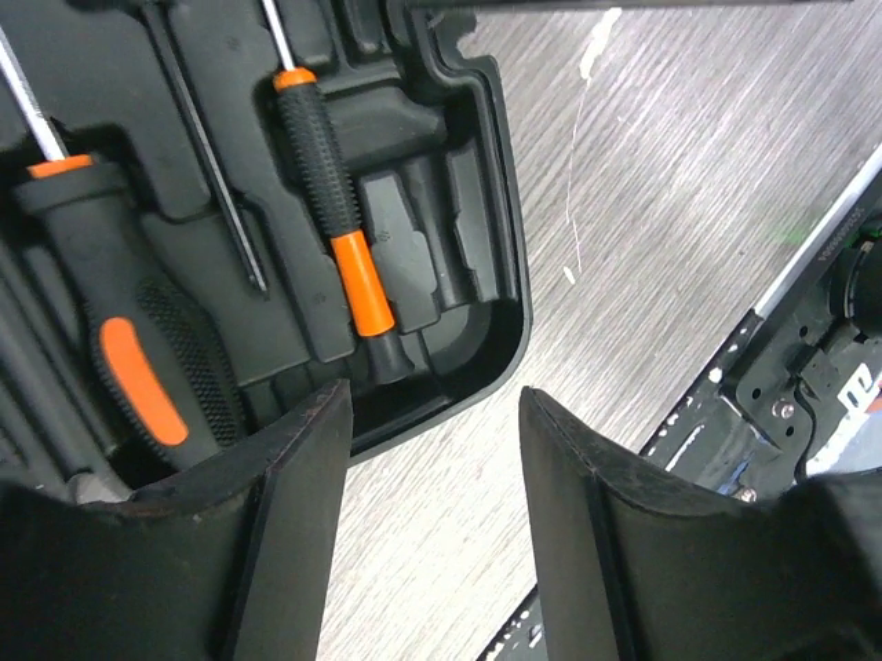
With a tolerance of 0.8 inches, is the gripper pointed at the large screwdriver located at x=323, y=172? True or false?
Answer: False
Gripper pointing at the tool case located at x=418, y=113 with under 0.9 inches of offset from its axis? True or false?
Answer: False
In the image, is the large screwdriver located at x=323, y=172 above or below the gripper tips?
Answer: Above
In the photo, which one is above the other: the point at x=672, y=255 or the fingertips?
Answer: The point at x=672, y=255
